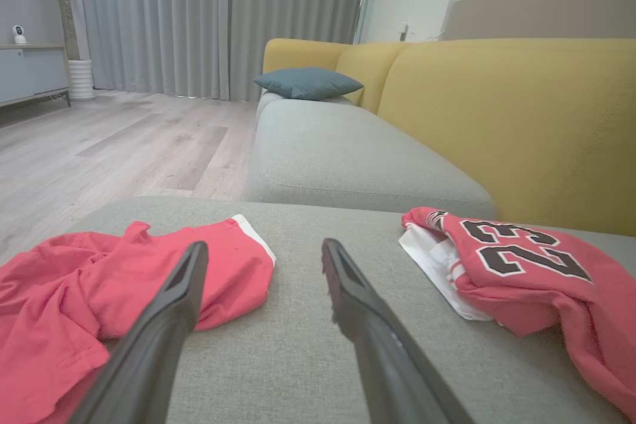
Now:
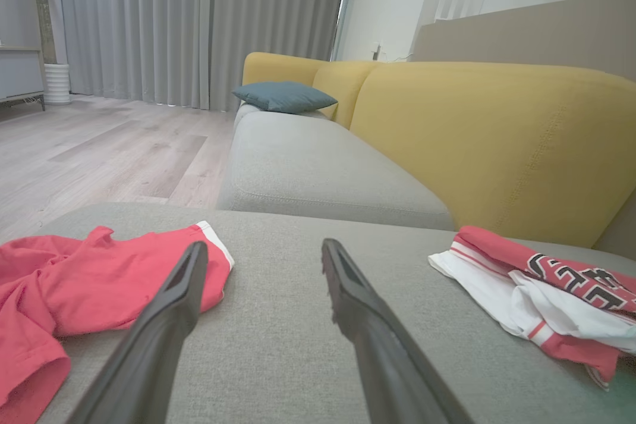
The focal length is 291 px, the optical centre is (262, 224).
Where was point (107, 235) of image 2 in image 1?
[144, 230]
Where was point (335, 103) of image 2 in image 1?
[361, 87]
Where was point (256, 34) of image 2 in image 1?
[276, 20]
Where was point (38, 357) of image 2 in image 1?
[84, 362]
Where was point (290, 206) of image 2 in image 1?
[322, 197]
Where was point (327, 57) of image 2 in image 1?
[350, 41]
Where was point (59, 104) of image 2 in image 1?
[84, 100]
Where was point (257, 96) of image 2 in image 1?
[280, 83]
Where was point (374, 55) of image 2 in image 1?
[402, 36]
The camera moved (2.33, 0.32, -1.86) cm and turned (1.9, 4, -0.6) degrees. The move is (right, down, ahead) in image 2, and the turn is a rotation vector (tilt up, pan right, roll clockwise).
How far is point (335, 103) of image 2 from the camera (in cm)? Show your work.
Same point in image 1: (361, 87)
Lens distortion: small
Corrected for the turn = (361, 87) rotated by (-1.9, -4, 0.6) degrees = (339, 102)
Shift in x = 339 - 335 = 4 px, too small to triangulate
Depth by eye: about 175.3 cm
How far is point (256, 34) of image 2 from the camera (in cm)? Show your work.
Same point in image 1: (276, 20)
Lens distortion: small
Corrected for the turn = (276, 20) rotated by (-1.9, -4, 0.6) degrees = (258, 34)
Shift in x = 258 - 256 = 2 px, too small to triangulate
Depth by eye: about 320.2 cm
